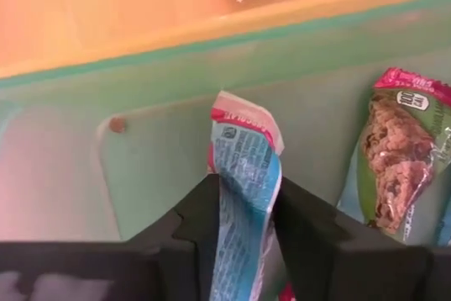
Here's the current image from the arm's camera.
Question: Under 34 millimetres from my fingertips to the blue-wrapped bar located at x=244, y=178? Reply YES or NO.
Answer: YES

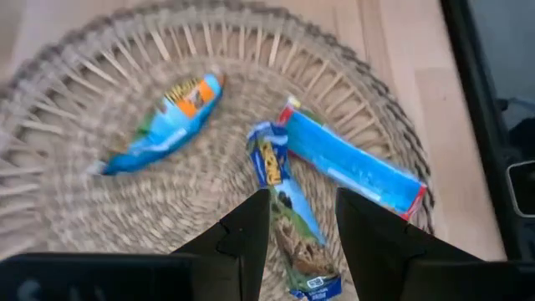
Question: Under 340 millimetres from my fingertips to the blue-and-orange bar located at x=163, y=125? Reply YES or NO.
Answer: YES

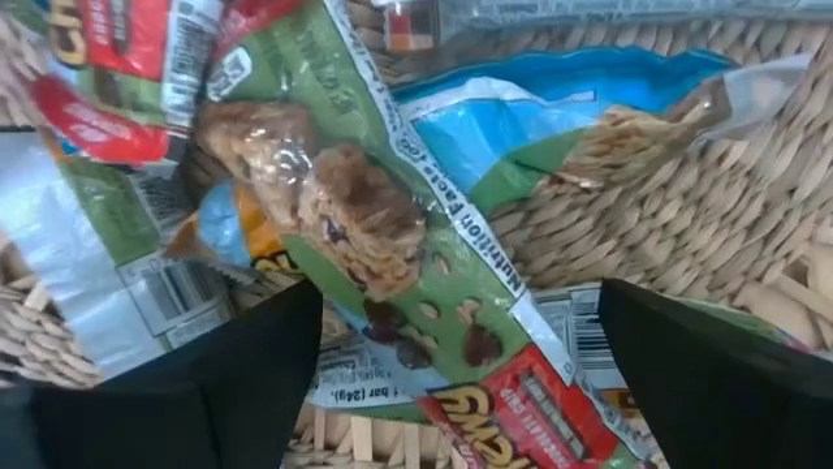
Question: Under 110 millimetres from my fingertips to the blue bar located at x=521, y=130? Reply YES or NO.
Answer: YES

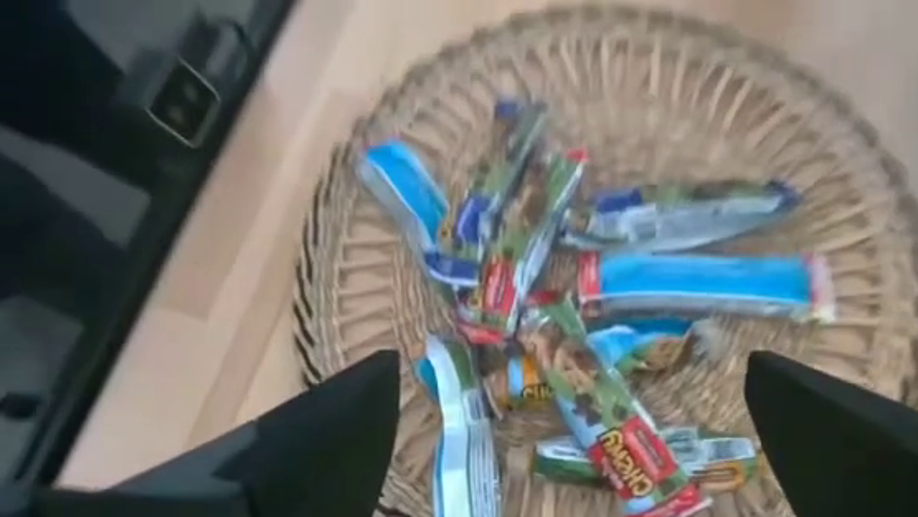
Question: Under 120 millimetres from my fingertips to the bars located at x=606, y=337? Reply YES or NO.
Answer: NO

